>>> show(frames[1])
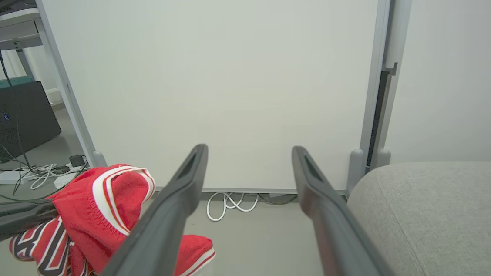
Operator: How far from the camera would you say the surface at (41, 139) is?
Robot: 1719mm
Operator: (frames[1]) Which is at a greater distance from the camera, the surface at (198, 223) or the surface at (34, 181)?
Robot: the surface at (34, 181)
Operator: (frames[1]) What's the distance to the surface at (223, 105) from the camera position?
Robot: 684mm
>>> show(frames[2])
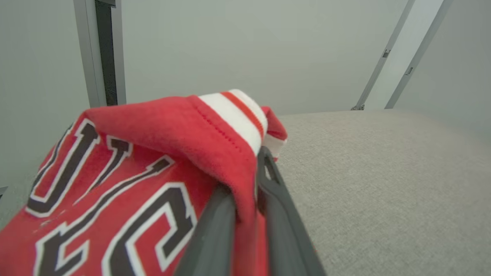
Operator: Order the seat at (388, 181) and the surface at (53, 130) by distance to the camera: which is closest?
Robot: the seat at (388, 181)
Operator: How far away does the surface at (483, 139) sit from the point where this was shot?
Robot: 514mm
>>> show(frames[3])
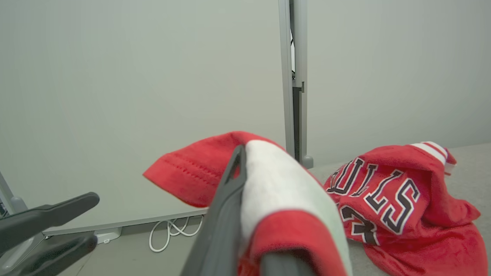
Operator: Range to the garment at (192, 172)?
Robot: 104mm
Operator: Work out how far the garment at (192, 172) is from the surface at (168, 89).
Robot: 598mm
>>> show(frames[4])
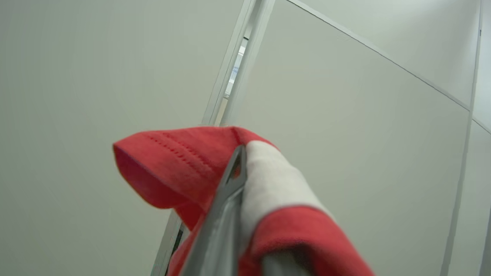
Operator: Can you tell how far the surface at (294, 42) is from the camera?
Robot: 608mm
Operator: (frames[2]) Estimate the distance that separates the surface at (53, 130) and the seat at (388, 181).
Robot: 642mm
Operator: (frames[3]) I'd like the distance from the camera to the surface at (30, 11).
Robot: 542mm
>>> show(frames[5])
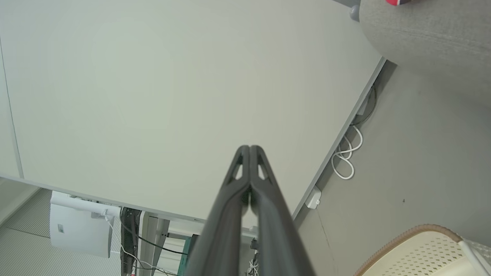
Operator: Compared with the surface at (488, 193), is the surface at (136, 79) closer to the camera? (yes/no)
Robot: no
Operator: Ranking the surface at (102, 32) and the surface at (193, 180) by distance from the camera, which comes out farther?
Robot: the surface at (193, 180)
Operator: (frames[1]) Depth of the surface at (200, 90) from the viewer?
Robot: 675mm
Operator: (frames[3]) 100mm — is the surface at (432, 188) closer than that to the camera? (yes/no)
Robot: no
